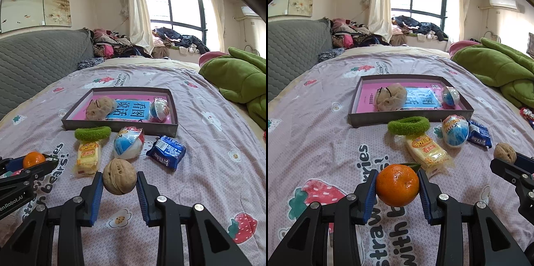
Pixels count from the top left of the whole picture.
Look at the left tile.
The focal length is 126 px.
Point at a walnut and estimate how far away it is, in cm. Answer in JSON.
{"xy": [119, 176], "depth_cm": 10.4}
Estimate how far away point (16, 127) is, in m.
0.366
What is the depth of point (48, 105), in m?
0.465
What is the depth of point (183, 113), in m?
0.335
